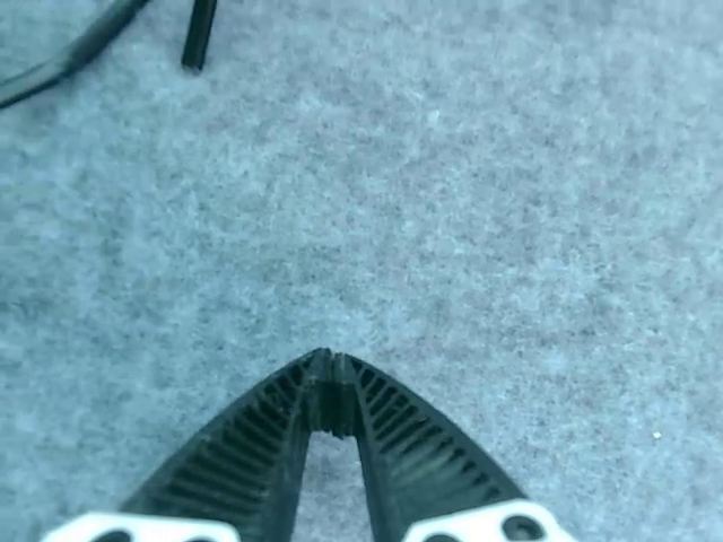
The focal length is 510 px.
Between the spot at pixel column 356, row 514 and the spot at pixel column 588, row 36, the one that comes first in depth is the spot at pixel column 356, row 514.
From the viewpoint of this photo, the spot at pixel column 599, row 230 is 14.4 cm away.
Measured point to point, the spot at pixel column 599, row 230 and the spot at pixel column 281, row 155 are 9.0 cm apart.
